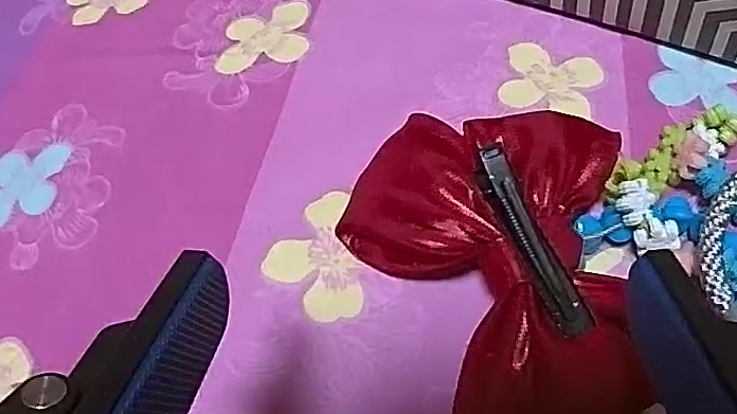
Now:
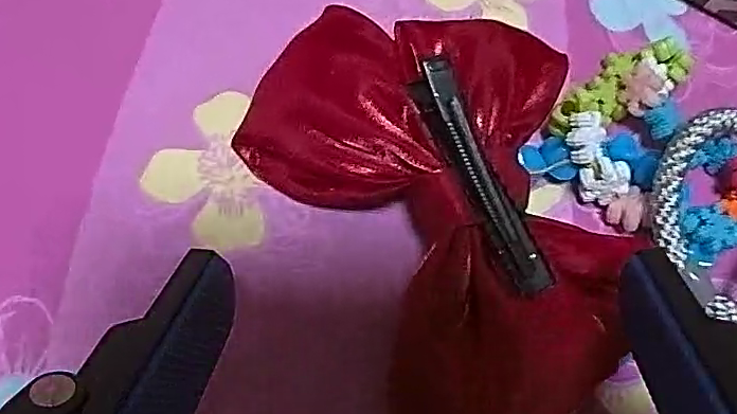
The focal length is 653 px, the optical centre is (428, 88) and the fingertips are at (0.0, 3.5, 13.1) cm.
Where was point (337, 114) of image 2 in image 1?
[418, 202]
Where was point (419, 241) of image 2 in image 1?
[494, 303]
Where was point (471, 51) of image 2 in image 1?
[530, 139]
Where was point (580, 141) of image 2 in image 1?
[629, 205]
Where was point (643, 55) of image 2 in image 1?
[695, 124]
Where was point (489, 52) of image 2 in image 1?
[543, 137]
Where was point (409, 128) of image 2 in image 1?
[475, 207]
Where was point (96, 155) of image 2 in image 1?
[226, 248]
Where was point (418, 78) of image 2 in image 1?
[480, 165]
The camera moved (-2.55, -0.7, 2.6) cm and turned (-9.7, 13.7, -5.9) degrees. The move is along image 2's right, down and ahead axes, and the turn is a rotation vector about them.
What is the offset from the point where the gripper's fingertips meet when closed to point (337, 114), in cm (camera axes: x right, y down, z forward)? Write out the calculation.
Match in image 1: (418, 202)
Lens distortion: small
With the camera's turn undone = (418, 202) rotated by (9.7, -13.7, 5.9) degrees = (253, 82)
Disparity in x = 253 - 337 = -84 px
Pixels from centre = 253 - 428 = -175 px
Depth = (focal length × move right - pixels from centre × move ahead) / disparity = (653 × (-2.55) - (-175) × 2.6) / (-84) = (-1665.15 - (-455)) / (-84) = -1210.15 / (-84) = 14.4 cm
Right of the camera = (x - centre x) × depth / focal length = (337 - 428) × 14.4 / 653 = -2.0 cm
Down from the camera = (y - centre y) × depth / focal length = (114 - 88) × 14.4 / 653 = 0.6 cm
From the fingertips = (right, down, depth) - fingertips = (-2.0, 0.6, 14.4) - (0.0, 3.5, 13.1) = (-2.0, -2.9, 1.3) cm
Between the fingers? no
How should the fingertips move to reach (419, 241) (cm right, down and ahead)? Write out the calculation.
Match in image 1: (494, 303)
Lens distortion: small
With the camera's turn undone = (494, 303) rotated by (9.7, -13.7, 5.9) degrees = (321, 184)
Disparity in x = 321 - 419 = -98 px
Pixels from centre = 321 - 428 = -107 px
Depth = (focal length × move right - pixels from centre × move ahead) / disparity = (653 × (-2.55) - (-107) × 2.6) / (-98) = (-1665.15 - (-278.2)) / (-98) = -1386.95 / (-98) = 14.2 cm
Right of the camera = (x - centre x) × depth / focal length = (419 - 428) × 14.2 / 653 = -0.2 cm
Down from the camera = (y - centre y) × depth / focal length = (241 - 88) × 14.2 / 653 = 3.3 cm
From the fingertips = (right, down, depth) - fingertips = (-0.2, 3.3, 14.2) - (0.0, 3.5, 13.1) = (-0.2, -0.2, 1.1) cm
Between the fingers? maybe
